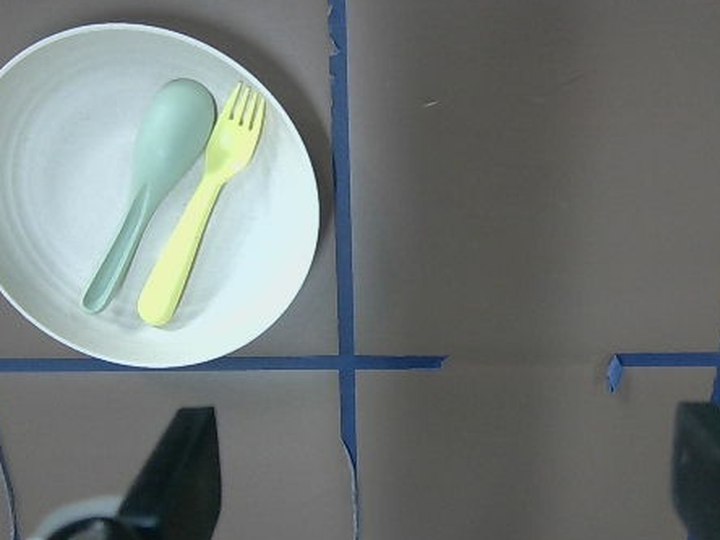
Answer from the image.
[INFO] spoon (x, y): (148, 182)
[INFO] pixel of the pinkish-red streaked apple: no pinkish-red streaked apple in this image
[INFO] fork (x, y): (201, 210)
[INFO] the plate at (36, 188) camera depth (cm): 44
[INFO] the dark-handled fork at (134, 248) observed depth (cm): not in the image
